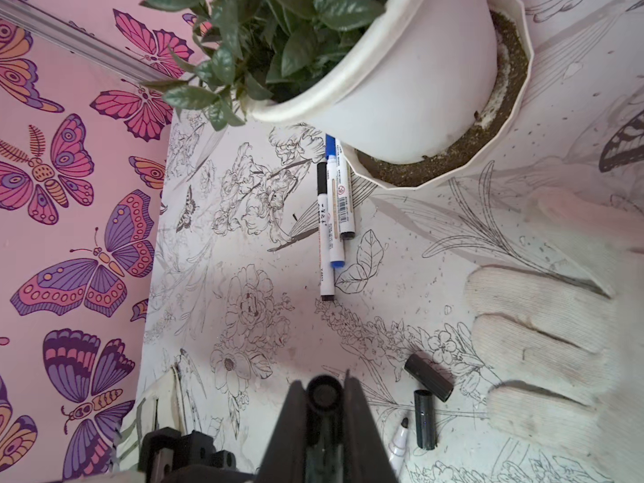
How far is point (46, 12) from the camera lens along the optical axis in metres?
0.547

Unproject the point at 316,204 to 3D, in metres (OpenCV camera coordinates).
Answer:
(-0.006, -0.039, 0.335)

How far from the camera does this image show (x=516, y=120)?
210 mm

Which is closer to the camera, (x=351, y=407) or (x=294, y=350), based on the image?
(x=351, y=407)

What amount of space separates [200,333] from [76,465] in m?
0.429

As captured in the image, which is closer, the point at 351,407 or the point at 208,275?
the point at 351,407

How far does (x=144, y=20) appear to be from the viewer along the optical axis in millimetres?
547

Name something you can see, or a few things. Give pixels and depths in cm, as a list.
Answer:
- black pen cap (324,393): 9.1 cm
- uncapped pen (399,438): 24.0 cm
- white glove (597,359): 16.7 cm

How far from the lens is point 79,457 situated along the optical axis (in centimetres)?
61.9

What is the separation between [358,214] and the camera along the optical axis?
0.967ft

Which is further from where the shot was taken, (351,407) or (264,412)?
(264,412)

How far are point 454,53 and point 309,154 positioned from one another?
0.678ft

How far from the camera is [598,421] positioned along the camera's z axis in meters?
0.166

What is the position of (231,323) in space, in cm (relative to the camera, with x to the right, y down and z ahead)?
(-12.4, 10.4, 42.0)

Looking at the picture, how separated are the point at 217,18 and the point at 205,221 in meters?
0.409

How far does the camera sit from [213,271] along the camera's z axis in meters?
0.469

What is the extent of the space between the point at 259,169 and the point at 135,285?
46.5 centimetres

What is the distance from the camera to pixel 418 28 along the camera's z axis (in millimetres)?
136
